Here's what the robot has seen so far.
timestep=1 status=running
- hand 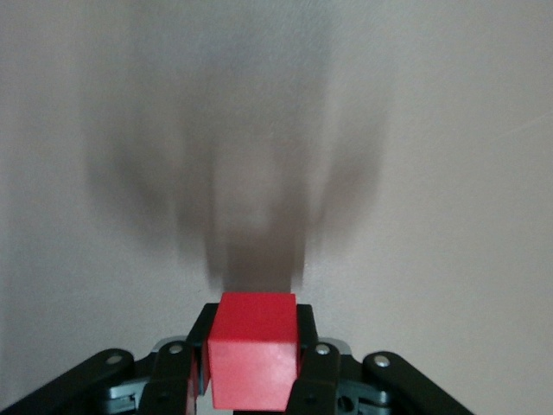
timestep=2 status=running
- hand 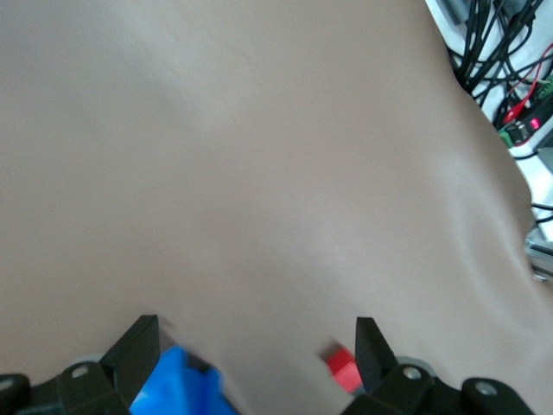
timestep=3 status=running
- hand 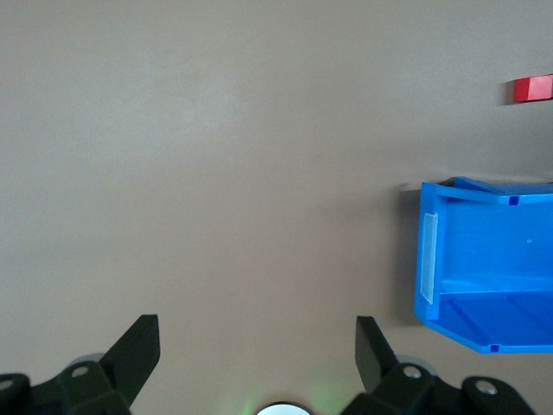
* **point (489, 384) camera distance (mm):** 96
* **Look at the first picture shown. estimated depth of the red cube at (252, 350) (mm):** 122
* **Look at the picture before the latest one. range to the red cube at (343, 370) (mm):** 404
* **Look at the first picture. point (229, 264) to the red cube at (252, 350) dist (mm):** 61
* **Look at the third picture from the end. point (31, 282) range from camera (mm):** 176
